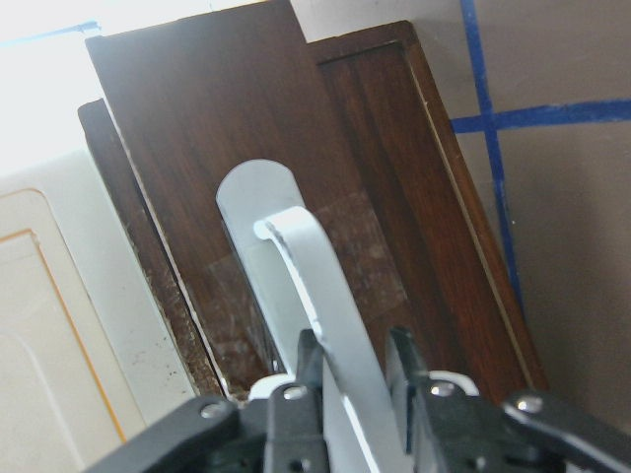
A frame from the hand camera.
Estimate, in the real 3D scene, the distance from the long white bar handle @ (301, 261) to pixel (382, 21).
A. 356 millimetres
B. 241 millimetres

B.

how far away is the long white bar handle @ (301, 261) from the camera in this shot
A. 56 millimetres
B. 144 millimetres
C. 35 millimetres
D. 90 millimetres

B.

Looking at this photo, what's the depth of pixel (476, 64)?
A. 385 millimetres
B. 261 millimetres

B.

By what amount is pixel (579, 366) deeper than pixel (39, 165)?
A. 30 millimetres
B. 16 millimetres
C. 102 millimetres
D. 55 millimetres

D.

